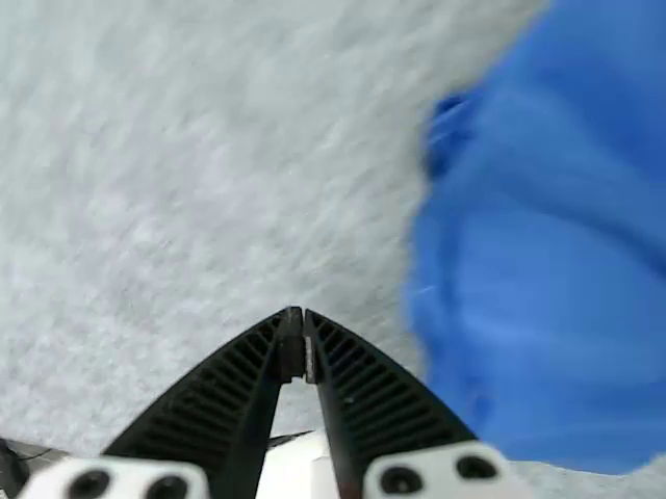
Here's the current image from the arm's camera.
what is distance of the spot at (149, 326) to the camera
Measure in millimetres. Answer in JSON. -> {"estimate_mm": 233}
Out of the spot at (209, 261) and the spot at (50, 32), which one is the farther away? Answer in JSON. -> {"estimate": "spot at (209, 261)"}
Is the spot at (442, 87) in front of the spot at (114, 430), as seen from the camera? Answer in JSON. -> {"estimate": true}
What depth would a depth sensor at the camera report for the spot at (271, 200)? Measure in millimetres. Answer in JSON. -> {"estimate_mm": 202}
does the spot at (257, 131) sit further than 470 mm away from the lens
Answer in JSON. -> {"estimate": false}
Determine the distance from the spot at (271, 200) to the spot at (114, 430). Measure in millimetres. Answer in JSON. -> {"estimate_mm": 170}
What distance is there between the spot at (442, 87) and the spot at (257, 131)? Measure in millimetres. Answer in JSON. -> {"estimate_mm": 73}
